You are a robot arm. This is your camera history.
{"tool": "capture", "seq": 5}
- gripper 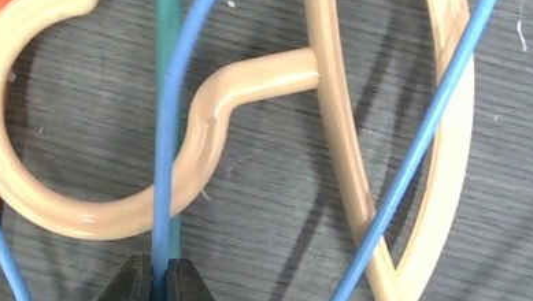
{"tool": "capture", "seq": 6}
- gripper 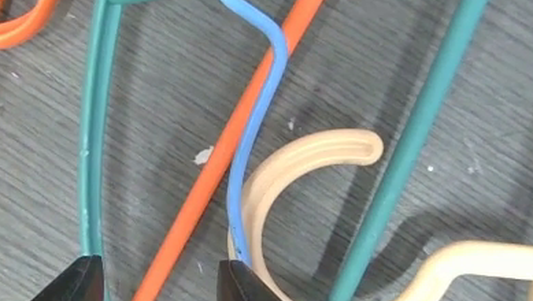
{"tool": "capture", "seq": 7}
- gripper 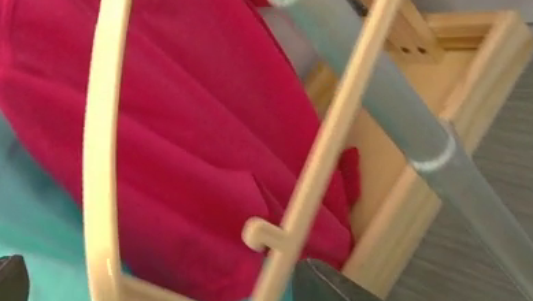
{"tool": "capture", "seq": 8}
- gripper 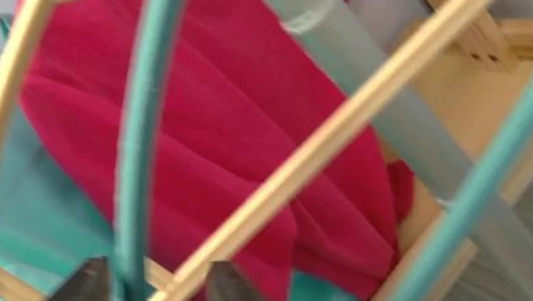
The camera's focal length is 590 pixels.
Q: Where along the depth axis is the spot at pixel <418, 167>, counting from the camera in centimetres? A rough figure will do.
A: The depth is 27 centimetres.
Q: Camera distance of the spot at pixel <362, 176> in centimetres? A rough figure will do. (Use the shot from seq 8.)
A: Depth: 57 centimetres.
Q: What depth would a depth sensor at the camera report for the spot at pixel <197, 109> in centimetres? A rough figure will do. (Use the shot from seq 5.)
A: The depth is 15 centimetres.
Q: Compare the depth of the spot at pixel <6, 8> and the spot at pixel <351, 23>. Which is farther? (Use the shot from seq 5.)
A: the spot at pixel <351, 23>
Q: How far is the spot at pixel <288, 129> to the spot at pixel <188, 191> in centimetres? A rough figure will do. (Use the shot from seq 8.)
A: ~15 centimetres
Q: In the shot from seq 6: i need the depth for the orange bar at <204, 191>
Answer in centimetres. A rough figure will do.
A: The orange bar at <204, 191> sits about 19 centimetres away.
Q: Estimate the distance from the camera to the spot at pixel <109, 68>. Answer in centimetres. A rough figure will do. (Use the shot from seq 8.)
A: 38 centimetres or so.
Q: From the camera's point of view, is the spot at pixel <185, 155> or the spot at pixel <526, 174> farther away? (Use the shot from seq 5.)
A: My answer is the spot at pixel <526, 174>.
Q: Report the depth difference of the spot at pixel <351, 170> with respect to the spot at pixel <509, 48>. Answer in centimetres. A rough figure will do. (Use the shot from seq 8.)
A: -10 centimetres.
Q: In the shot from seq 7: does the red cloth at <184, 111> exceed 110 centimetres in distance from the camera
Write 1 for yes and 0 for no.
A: 0
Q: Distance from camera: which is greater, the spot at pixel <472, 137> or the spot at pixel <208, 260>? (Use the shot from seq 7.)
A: The spot at pixel <472, 137>, I'd say.
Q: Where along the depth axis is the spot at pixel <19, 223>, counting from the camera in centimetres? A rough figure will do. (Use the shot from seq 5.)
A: The camera is 16 centimetres from the spot at pixel <19, 223>.
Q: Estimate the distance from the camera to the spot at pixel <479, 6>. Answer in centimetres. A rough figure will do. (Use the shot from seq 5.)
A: Close to 16 centimetres.
